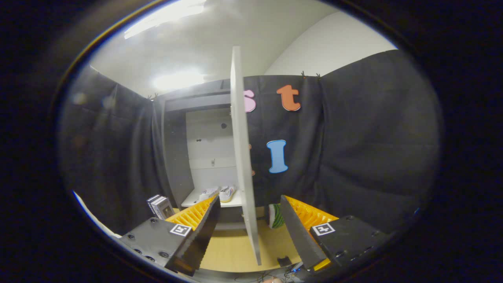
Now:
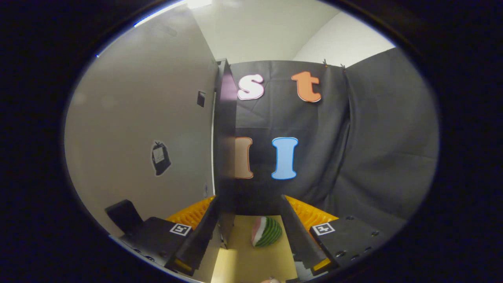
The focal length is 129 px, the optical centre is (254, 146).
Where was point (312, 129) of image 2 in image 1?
[296, 131]
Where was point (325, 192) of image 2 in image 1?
[312, 178]
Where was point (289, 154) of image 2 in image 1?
[280, 153]
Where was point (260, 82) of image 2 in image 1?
[252, 97]
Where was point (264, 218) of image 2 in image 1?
[271, 205]
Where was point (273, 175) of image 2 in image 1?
[270, 170]
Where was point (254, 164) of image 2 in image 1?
[254, 164]
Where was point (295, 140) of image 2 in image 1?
[284, 141]
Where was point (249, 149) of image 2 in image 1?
[249, 152]
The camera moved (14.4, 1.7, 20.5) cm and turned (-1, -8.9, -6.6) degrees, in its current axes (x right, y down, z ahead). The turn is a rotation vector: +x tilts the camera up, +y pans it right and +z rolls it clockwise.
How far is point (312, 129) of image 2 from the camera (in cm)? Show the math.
Match in image 1: (296, 131)
Lens distortion: too large to triangulate
Estimated depth ≈ 74.3 cm
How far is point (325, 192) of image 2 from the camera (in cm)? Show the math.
Match in image 1: (312, 178)
Lens distortion: too large to triangulate
Estimated depth ≈ 76.4 cm
